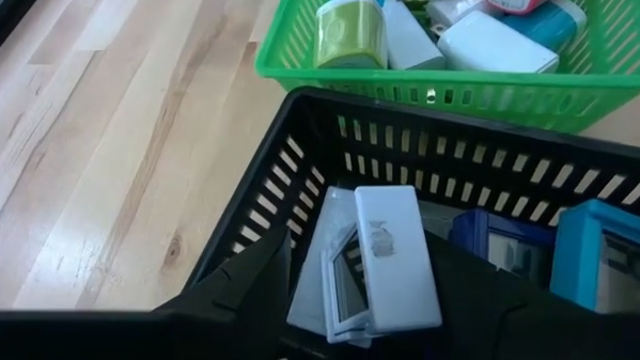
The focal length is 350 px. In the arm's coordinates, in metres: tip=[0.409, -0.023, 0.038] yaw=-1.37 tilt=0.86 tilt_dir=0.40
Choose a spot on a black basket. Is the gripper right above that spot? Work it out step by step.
Black basket: pixel (348, 141)
Spot straight below the gripper: (367, 275)
Gap right in the image ≈ -0.001 m
Gap up in the image ≈ 0.050 m
Image right, in the arm's axes = (cos(yaw), sin(yaw)) = (cos(-1.37), sin(-1.37)) = (0.199, -0.980)
Image up, in the arm's axes = (-sin(yaw), cos(yaw)) = (0.980, 0.199)
Move = gap right × image right + gap up × image up = -0.001 × (0.199, -0.980) + 0.050 × (0.980, 0.199) = (0.049, 0.011) m
New position = tip + move = (0.409, -0.023) + (0.049, 0.011) = (0.458, -0.012) m
Length of the move = √(0.049² + 0.011²) = 0.050 m
Lined up (within 0.02 m)? 0.050 ≥ 0.02, so no
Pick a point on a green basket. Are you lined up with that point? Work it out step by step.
Green basket: pixel (562, 100)
Spot straight below the gripper: (367, 275)
Gap right in the image ≈ 0.082 m
Gap up in the image ≈ 0.053 m
Image right, in the arm's axes = (cos(yaw), sin(yaw)) = (cos(-1.37), sin(-1.37)) = (0.199, -0.980)
Image up, in the arm's axes = (-sin(yaw), cos(yaw)) = (0.980, 0.199)
Move = gap right × image right + gap up × image up = 0.082 × (0.199, -0.980) + 0.053 × (0.980, 0.199) = (0.068, -0.070) m
New position = tip + move = (0.409, -0.023) + (0.068, -0.070) = (0.477, -0.093) m
Length of the move = √(0.068² + (-0.070)²) = 0.098 m
Lined up (within 0.02 m)? 0.098 ≥ 0.02, so no
